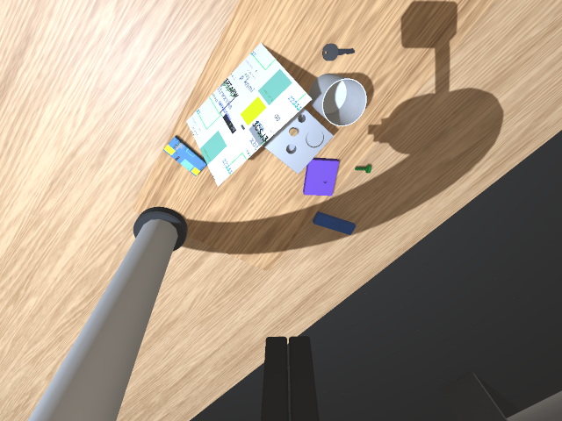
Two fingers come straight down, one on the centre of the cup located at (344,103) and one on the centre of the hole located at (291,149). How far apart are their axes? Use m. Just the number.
0.094
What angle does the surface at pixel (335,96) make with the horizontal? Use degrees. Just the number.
0
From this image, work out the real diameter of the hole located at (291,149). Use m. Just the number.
0.015
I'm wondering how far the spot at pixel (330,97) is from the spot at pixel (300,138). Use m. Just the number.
0.082
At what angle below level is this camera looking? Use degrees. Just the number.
60
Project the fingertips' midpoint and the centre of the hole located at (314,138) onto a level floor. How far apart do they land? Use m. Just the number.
0.087
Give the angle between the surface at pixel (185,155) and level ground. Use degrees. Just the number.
0
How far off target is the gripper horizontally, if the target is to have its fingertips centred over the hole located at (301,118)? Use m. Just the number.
0.068
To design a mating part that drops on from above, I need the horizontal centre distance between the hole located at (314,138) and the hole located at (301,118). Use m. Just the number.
0.036
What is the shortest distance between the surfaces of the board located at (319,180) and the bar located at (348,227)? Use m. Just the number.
0.040
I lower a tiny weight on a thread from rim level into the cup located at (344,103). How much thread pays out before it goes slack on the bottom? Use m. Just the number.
0.080
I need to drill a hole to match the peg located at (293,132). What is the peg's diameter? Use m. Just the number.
0.011
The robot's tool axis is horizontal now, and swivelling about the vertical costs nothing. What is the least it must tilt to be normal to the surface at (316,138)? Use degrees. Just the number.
89
